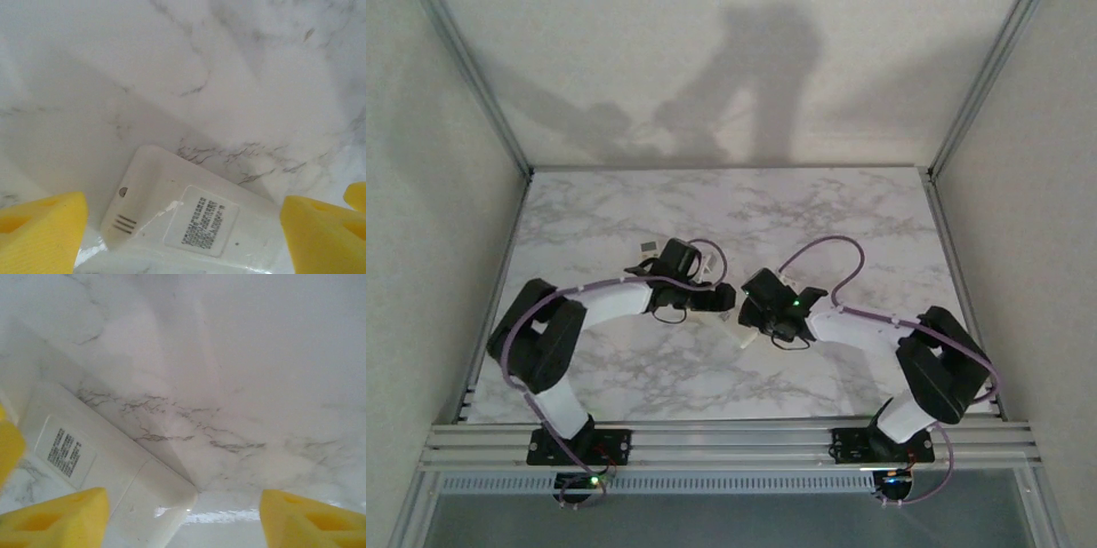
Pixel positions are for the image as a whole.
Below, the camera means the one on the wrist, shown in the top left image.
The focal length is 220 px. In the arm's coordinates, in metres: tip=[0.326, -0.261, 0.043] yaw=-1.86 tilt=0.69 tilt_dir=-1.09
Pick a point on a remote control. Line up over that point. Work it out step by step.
Remote control: pixel (188, 216)
Going straight down, the gripper lands at: (167, 194)
Error right in the picture ≈ 0.011 m
Error up in the picture ≈ -0.013 m
Picture right, in the arm's axes = (cos(yaw), sin(yaw)) = (cos(-1.86), sin(-1.86)) = (-0.285, -0.958)
Picture up, in the arm's axes = (-sin(yaw), cos(yaw)) = (0.958, -0.285)
Move = error right * picture right + error up * picture up = 0.011 * (-0.285, -0.958) + (-0.013) * (0.958, -0.285) = (-0.016, -0.007) m
Target = tip + move = (0.326, -0.261) + (-0.016, -0.007) = (0.310, -0.268) m
Distance to move = sqrt((-0.016)^2 + (-0.007)^2) = 0.017 m
Already lined up (within 0.02 m)? 0.017 < 0.02, so yes
